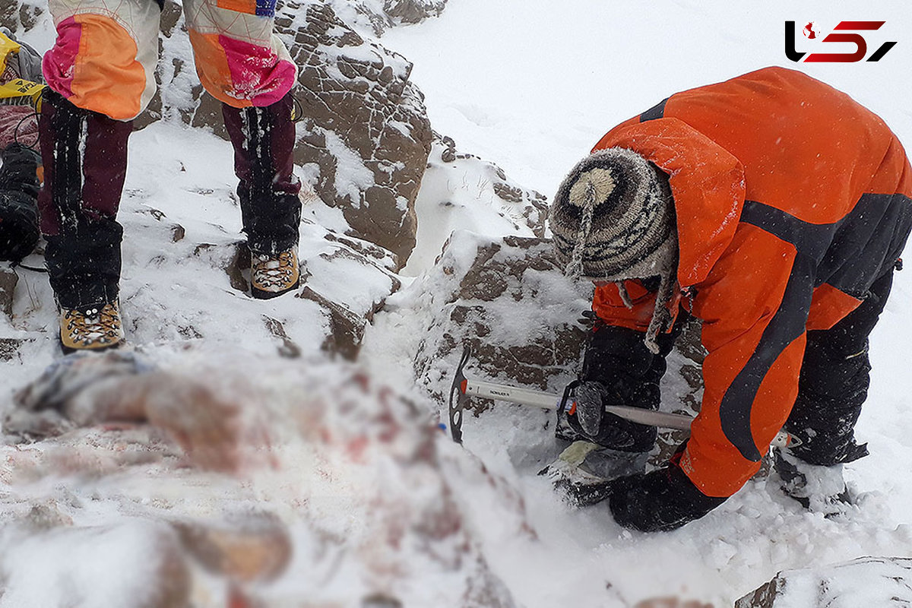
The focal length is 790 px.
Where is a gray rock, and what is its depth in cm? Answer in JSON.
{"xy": [502, 315], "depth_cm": 194.4}
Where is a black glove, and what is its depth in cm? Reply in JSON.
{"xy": [658, 501], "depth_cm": 151.1}
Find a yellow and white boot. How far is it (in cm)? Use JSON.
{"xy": [91, 327], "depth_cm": 150.6}
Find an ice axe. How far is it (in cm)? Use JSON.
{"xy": [556, 402], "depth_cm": 169.1}
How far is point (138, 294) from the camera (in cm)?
173.8
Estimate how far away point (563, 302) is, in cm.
197.0
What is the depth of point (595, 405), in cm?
160.9
